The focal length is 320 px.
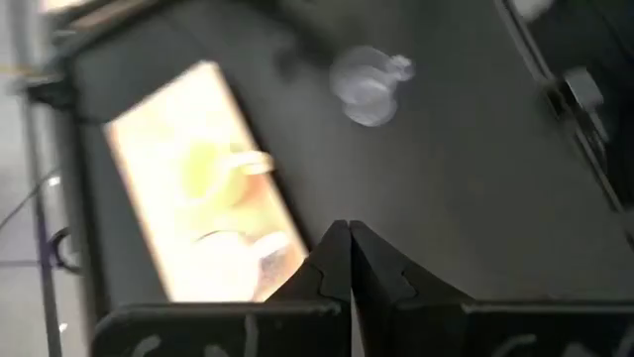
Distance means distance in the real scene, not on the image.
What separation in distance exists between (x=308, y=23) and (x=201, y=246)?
0.38m

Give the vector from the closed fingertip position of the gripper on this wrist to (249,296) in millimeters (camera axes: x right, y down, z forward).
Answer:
(-76, 88, 190)

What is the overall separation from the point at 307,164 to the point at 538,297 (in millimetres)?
330

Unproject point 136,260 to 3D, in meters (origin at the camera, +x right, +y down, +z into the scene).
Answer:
(-0.291, 0.125, 0.506)

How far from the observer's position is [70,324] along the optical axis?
4.304 ft

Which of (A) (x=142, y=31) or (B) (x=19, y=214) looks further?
(B) (x=19, y=214)

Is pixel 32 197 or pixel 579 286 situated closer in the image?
pixel 579 286

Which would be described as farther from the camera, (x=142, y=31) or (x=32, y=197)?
(x=32, y=197)

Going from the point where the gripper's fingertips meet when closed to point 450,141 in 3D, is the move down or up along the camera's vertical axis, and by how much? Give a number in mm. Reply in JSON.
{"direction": "up", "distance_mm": 73}

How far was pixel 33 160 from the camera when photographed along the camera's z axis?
1497mm

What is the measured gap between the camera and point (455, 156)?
421 mm

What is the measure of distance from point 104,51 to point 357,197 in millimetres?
537

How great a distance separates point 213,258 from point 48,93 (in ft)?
1.75

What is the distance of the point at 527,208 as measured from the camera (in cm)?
39.1

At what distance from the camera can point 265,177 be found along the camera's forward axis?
1.398 ft

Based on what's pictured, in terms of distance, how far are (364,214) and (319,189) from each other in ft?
0.23

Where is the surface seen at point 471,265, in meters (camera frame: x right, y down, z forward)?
(0.187, 0.103, 0.394)

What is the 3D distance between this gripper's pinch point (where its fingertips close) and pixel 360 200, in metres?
0.33

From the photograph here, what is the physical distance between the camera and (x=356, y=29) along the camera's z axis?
1.582 ft

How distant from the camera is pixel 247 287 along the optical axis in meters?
0.30

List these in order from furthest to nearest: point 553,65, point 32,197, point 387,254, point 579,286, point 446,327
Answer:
point 32,197 > point 553,65 > point 579,286 > point 387,254 > point 446,327

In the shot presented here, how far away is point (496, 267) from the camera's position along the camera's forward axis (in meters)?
0.39

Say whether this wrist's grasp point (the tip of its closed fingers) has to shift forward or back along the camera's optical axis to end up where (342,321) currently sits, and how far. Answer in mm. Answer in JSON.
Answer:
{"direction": "back", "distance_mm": 70}

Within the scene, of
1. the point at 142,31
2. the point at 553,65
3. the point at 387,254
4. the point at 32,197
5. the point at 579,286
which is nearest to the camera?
the point at 387,254

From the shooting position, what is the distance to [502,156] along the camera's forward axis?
1.339ft

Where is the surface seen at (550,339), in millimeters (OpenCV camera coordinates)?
(26, 18, 36)

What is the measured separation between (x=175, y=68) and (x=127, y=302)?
15.29 inches
